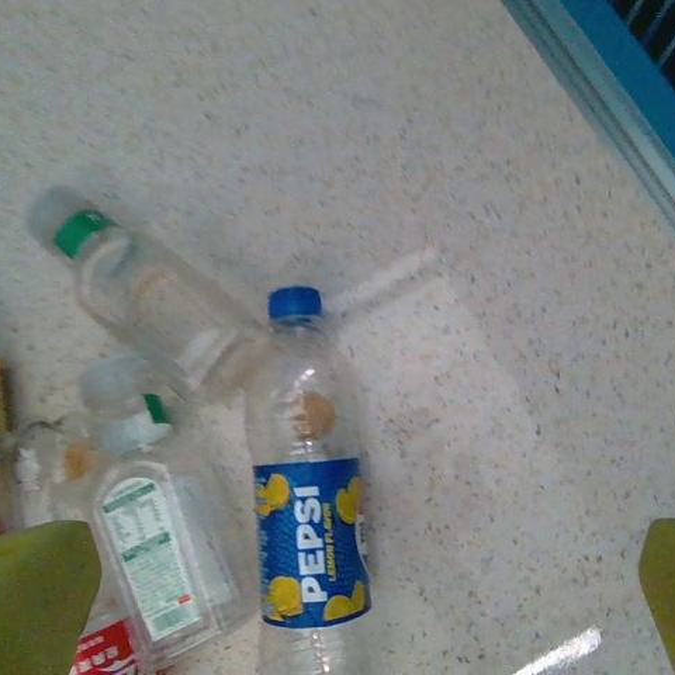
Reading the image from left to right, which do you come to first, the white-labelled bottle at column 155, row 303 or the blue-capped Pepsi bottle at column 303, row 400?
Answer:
The white-labelled bottle.
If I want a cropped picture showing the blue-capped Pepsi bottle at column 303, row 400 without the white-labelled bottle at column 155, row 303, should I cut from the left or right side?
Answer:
Left.
